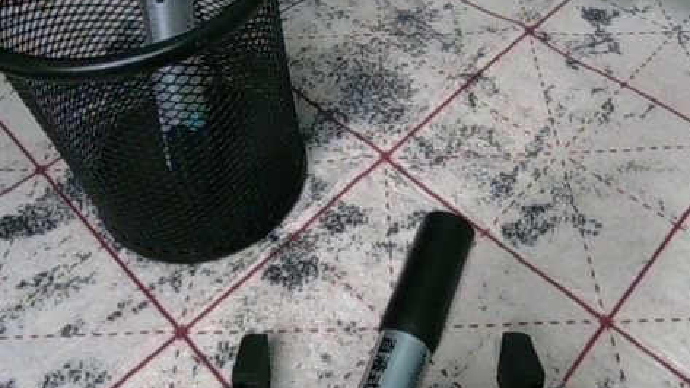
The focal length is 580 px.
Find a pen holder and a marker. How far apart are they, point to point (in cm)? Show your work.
Pen holder: at (188, 164), depth ≈ 16.9 cm
Marker: at (417, 305), depth ≈ 18.0 cm
Offset across the image ≈ 8.1 cm
Depth offset = 18.0 - 16.9 = 1.1 cm
Total distance = √(offset across the image² + depth offset²) = √(8.1² + 1.1²) = 8.2 cm
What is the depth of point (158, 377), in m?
0.184
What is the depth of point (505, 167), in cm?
22.9
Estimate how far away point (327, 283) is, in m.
0.202
